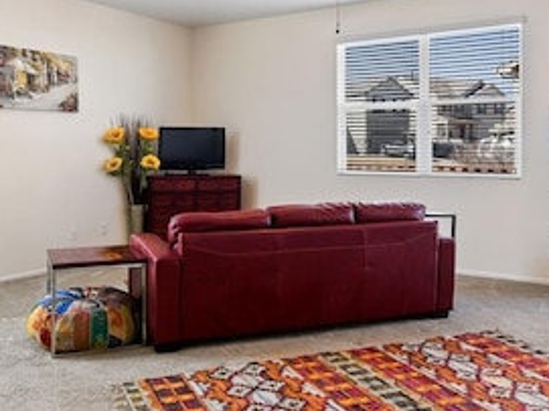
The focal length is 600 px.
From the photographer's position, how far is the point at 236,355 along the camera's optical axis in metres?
3.35

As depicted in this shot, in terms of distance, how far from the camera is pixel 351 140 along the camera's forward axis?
245 inches

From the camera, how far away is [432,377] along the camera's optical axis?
3076 mm

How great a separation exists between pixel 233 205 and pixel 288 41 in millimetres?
1869

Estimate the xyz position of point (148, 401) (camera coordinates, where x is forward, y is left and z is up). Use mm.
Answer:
(2707, 568, -870)

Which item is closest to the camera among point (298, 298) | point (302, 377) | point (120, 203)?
point (302, 377)

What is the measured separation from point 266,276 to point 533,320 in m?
1.87

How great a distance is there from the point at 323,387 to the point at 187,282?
944 millimetres

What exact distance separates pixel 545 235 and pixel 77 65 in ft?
14.8

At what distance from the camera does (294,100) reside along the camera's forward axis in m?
6.40

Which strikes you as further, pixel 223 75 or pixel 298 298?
pixel 223 75

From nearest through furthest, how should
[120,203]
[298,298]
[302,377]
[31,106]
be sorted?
[302,377], [298,298], [31,106], [120,203]

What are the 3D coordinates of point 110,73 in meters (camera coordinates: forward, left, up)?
(5.98, 1.69, 1.36)

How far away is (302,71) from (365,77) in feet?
2.23

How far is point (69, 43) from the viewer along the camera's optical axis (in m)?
5.54

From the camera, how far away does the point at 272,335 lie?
12.1 feet

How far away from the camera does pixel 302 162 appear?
6423mm

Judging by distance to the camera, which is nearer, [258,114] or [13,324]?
[13,324]

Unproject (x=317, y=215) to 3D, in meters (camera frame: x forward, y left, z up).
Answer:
(3.72, -0.25, -0.05)

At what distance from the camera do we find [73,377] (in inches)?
118

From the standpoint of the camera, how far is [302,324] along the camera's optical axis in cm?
373

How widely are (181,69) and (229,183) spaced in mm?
1549

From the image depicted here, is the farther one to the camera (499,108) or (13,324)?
(499,108)
